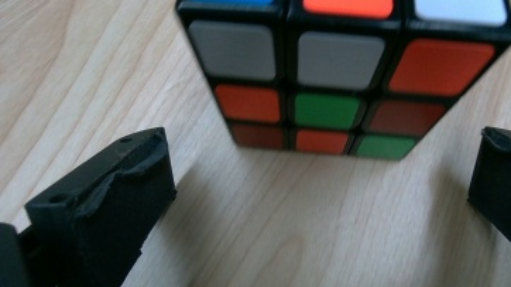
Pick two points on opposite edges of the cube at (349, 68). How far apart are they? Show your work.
Actual size ≈ 5.1 cm
Edge pixels: (202, 68), (487, 68)
Apparent size = 487 - 202 = 285 px
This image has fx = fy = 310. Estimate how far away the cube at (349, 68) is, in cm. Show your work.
Depth = focal length * actual size / apparent size = 310 * 5.1 / 285 = 5.5 cm
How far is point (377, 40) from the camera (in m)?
0.047
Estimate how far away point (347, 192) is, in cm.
9.5
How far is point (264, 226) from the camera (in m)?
0.091
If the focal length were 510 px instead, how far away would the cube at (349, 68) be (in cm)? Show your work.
Depth = focal length * actual size / apparent size = 510 * 5.1 / 285 = 9.1 cm
